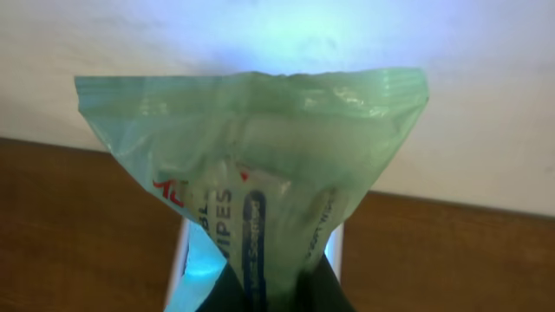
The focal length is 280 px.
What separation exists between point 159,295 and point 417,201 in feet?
0.715

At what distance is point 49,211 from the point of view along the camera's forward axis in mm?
275

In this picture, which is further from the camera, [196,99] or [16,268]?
[16,268]

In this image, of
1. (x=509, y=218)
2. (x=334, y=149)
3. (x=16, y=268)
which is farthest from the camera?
(x=16, y=268)

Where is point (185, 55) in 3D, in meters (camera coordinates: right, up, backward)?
(-0.058, 0.064, -0.182)

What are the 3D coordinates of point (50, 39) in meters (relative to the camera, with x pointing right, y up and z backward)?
(-0.162, 0.084, -0.202)

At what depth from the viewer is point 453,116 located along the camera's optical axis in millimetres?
166

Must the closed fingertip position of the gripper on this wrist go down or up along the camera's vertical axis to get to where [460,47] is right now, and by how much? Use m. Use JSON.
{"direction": "up", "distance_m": 0.087}

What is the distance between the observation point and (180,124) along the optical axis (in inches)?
8.02

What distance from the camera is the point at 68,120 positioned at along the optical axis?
0.941ft

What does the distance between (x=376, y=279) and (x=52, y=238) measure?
283 mm

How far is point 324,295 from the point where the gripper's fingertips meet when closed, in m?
0.040

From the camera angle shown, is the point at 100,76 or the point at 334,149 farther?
the point at 100,76

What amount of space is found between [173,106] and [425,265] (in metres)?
0.217

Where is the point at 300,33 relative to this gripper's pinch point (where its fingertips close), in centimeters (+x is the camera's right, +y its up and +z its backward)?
(1.4, 10.0, -5.6)

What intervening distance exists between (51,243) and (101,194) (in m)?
0.057

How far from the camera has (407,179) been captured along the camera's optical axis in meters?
0.221

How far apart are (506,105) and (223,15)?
16.3cm

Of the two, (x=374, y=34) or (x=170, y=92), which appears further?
(x=170, y=92)

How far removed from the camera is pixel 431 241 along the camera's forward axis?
21.2cm

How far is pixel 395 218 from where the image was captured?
0.743 ft

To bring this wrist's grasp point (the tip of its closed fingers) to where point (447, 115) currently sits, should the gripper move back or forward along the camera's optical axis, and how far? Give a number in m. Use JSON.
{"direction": "forward", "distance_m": 0.072}

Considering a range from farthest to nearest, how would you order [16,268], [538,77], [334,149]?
[16,268] > [334,149] > [538,77]

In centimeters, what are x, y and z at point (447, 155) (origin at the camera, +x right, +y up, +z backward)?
(11.8, 0.0, -19.1)

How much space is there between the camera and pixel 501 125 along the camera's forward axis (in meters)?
0.163

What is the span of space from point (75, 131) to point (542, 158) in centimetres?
40.5

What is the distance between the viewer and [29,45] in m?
0.213
